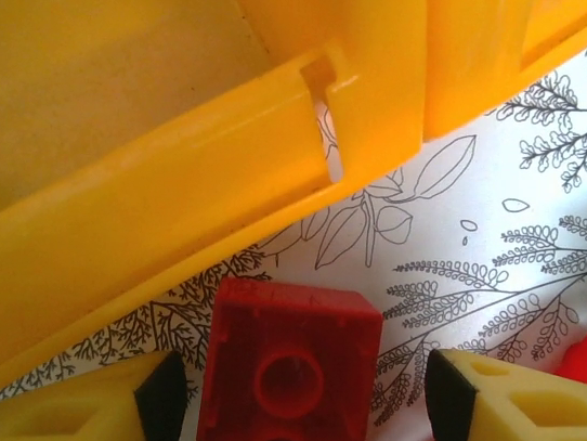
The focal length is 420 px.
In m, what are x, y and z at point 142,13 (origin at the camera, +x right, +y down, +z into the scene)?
(-0.033, -0.045, 0.092)

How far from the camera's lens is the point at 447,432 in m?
0.082

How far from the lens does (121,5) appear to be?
0.091 metres

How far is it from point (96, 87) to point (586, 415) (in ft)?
0.360

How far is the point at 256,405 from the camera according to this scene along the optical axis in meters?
0.084

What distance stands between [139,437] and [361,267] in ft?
0.191

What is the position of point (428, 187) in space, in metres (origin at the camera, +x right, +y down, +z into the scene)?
(0.033, -0.008, 0.103)

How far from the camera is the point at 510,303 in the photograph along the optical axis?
106 millimetres

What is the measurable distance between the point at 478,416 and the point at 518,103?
75 mm

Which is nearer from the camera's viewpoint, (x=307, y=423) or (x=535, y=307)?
(x=307, y=423)

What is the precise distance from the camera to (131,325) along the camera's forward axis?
98 mm

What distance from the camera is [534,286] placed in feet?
0.350

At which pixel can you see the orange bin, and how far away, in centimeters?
(111,96), 9.2 centimeters

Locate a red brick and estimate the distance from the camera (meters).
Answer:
[288, 371], 0.087 meters

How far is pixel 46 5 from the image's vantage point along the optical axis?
0.090 meters

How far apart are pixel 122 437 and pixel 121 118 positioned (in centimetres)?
6.3

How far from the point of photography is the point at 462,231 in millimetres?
104

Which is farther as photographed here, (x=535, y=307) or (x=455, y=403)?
(x=535, y=307)

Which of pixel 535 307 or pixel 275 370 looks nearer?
pixel 275 370
